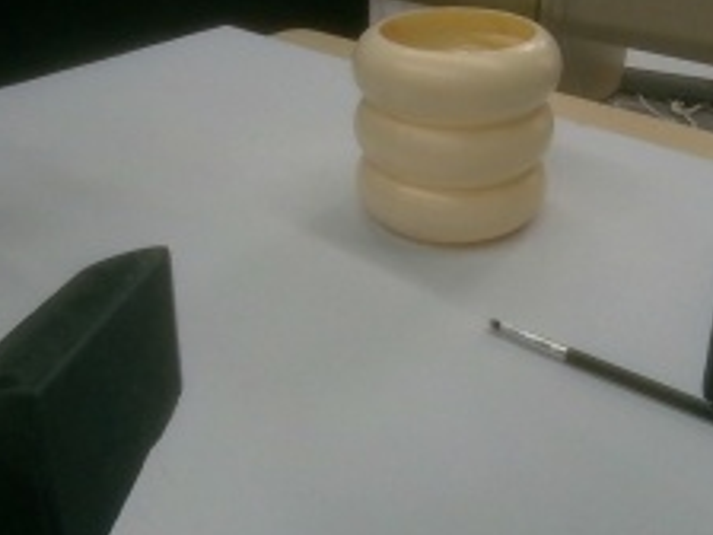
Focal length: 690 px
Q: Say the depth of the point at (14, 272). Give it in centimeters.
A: 34.5
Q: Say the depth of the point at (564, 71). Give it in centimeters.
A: 203.6
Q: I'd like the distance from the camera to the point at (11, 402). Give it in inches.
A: 2.5
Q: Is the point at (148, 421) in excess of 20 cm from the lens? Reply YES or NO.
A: NO.
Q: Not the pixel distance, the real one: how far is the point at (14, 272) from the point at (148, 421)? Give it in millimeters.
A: 295
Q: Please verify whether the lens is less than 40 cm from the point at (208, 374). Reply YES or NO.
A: YES.
